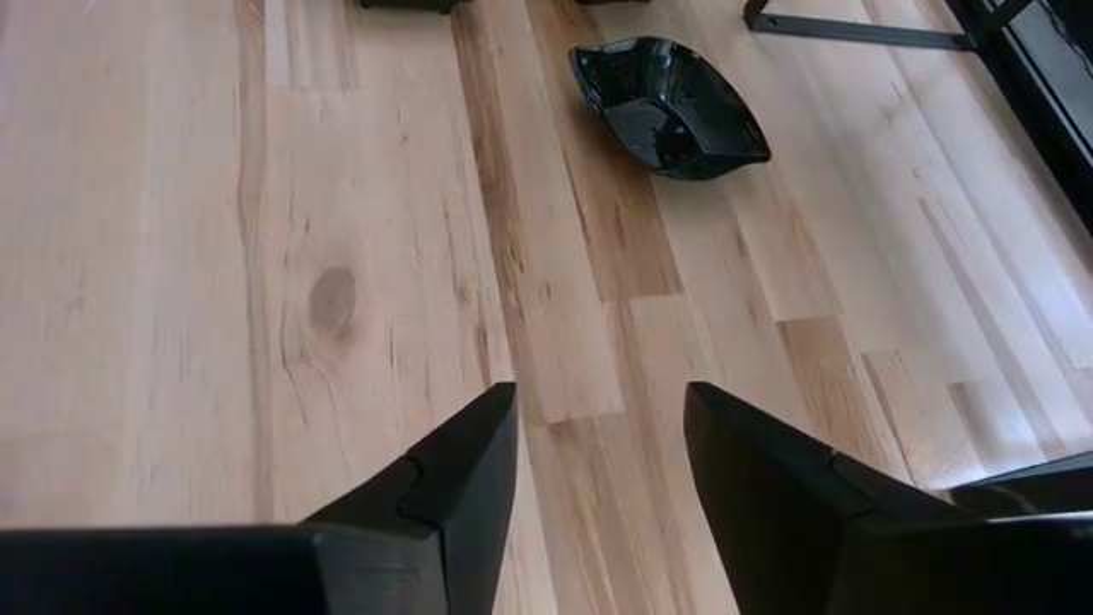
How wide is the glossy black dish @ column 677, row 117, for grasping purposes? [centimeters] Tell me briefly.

About 9 centimeters across.

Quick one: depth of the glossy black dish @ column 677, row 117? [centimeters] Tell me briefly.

Estimated at 28 centimeters.

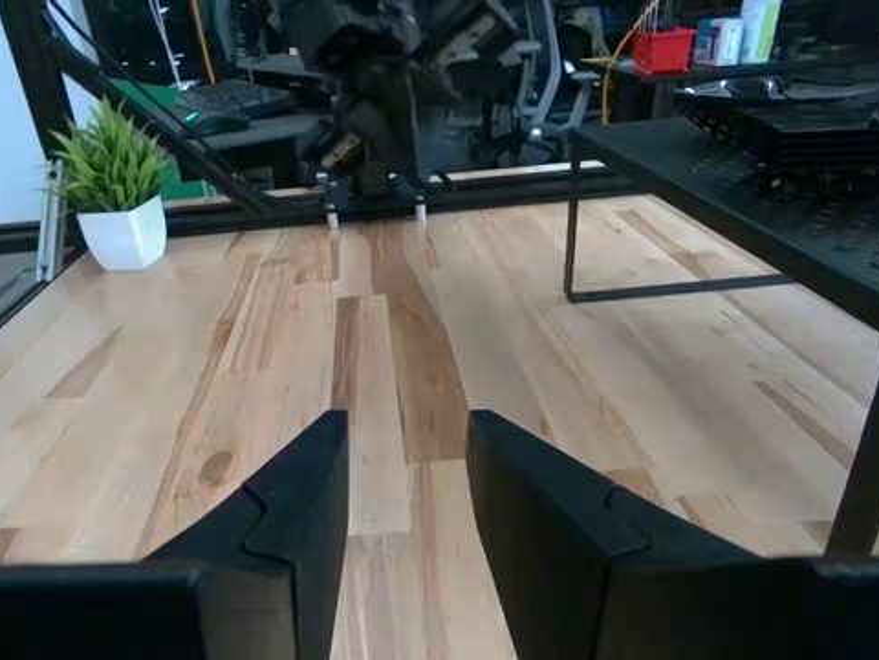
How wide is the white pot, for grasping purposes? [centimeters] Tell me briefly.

About 8 centimeters across.

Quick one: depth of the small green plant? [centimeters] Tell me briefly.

Estimated at 58 centimeters.

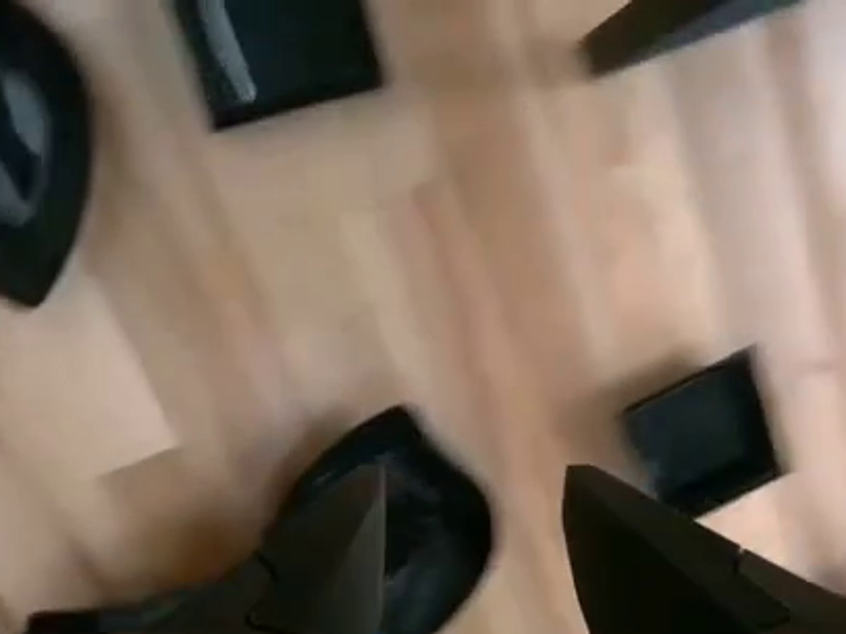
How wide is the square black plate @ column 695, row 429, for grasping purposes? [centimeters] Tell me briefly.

About 5 centimeters across.

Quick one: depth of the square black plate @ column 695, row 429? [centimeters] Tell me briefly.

Estimated at 27 centimeters.

